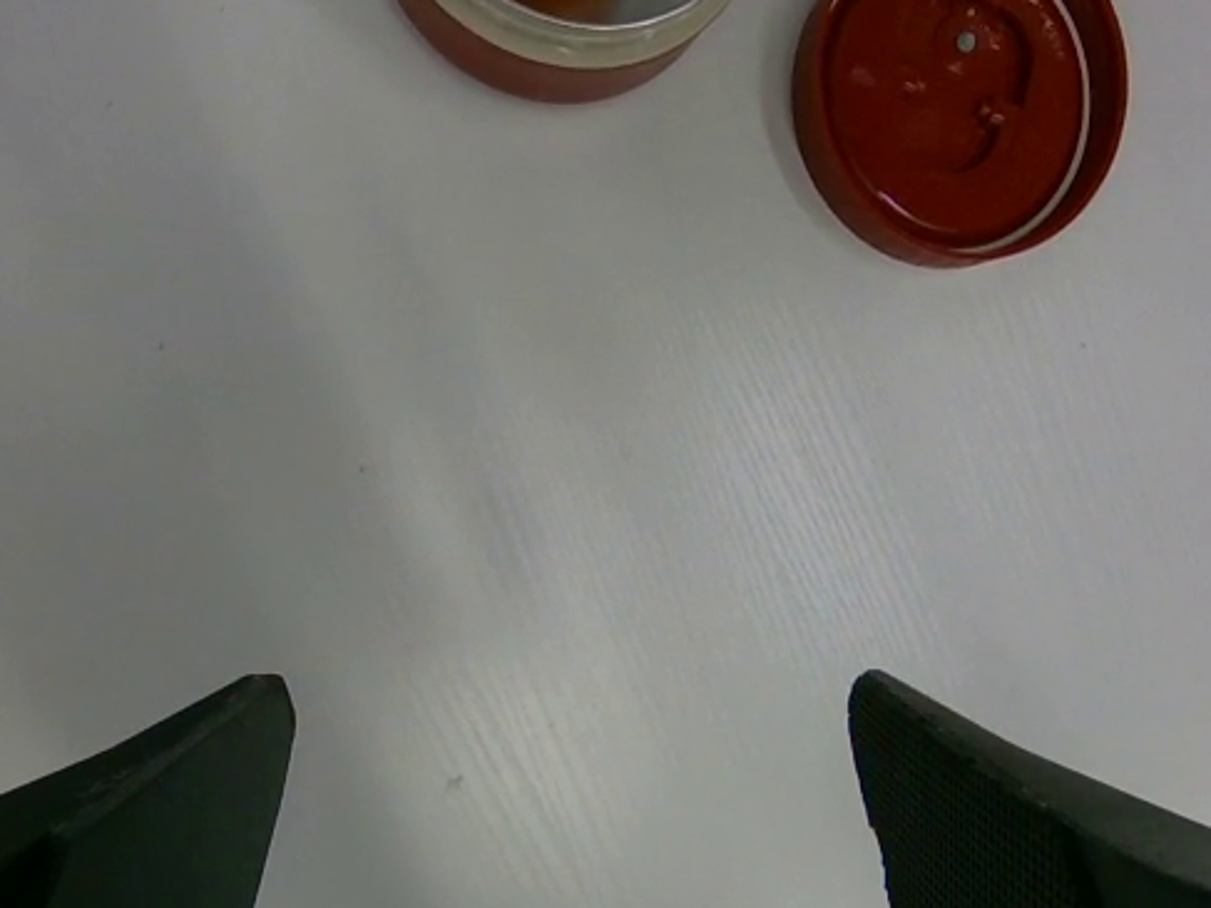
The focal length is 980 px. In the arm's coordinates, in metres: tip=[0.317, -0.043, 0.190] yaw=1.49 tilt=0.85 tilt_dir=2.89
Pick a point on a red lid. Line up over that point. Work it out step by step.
Red lid: pixel (958, 98)
Spot straight below the gripper: (470, 612)
Gap right in the image ≈ 0.169 m
Gap up in the image ≈ 0.175 m
Image right, in the arm's axes = (cos(yaw), sin(yaw)) = (cos(1.49), sin(1.49)) = (0.081, 0.997)
Image up, in the arm's axes = (-sin(yaw), cos(yaw)) = (-0.997, 0.081)
Move = gap right × image right + gap up × image up = 0.169 × (0.081, 0.997) + 0.175 × (-0.997, 0.081) = (-0.161, 0.183) m
Goal = tip + move = (0.317, -0.043) + (-0.161, 0.183) = (0.156, 0.140) m
Length of the move = √((-0.161)² + 0.183²) = 0.244 m
Already lined up (within 0.02 m)? 0.244 ≥ 0.02, so no
